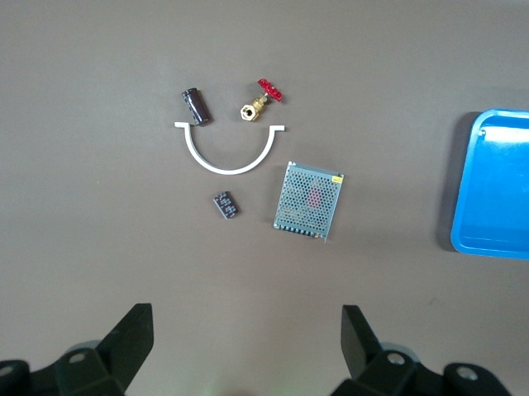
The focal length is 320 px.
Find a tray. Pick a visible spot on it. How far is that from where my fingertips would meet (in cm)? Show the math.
Where the fingertips would meet: pixel (247, 322), depth ~ 16.4 cm
Tray: pixel (493, 186), depth ~ 59.4 cm
Ahead = object depth - fingertip depth = 59.4 - 16.4 = 43.0 cm
Right of the fingertips ~ 43.5 cm
Down from the fingertips ~ -9.1 cm
Straight-line distance = sqrt(ahead**2 + right**2 + down**2) = sqrt(43.0**2 + 43.5**2 + (-9.1)**2) = 61.8 cm
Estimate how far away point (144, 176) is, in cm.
61.7
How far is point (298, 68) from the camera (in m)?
0.574
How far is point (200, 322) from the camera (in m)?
0.667
